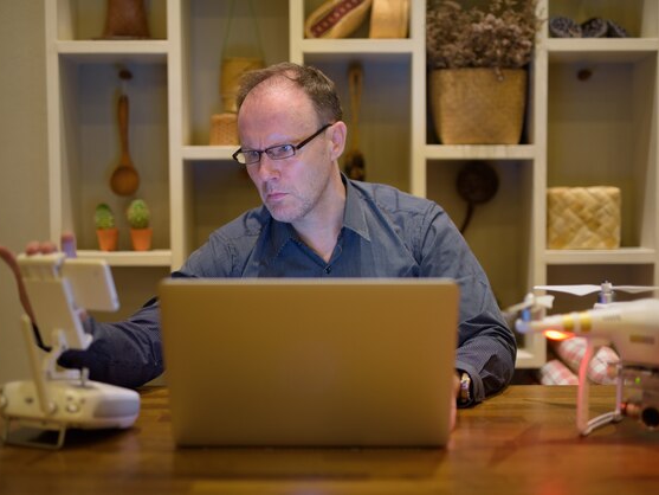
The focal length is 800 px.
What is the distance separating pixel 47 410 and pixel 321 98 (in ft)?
3.54

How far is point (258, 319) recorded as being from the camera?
3.62ft

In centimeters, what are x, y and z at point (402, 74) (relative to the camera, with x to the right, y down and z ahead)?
(27, -64, 295)

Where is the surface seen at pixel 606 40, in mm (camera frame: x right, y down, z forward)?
(929, -693, 2689)

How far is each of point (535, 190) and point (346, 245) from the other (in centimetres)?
92

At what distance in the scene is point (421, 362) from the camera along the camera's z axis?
1.12m

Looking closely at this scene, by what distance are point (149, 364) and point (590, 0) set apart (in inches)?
85.9

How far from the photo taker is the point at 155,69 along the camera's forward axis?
2.97 meters

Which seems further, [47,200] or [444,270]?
[47,200]

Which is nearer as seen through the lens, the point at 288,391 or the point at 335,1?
the point at 288,391

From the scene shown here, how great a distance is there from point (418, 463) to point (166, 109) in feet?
7.05

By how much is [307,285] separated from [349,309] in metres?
0.07

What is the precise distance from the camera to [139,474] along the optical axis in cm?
110

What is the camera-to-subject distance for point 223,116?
108 inches

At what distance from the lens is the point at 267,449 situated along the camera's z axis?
1.19 metres

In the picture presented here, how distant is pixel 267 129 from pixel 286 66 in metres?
0.23

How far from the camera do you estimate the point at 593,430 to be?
1.30 m

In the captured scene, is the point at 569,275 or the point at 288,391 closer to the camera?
the point at 288,391

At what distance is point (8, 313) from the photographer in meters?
3.03

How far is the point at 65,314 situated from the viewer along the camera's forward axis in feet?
3.93

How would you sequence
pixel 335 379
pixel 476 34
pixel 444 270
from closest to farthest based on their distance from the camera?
pixel 335 379 → pixel 444 270 → pixel 476 34

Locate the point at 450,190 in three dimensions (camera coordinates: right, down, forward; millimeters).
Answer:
(453, -215, 3007)

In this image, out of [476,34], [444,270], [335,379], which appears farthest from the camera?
[476,34]
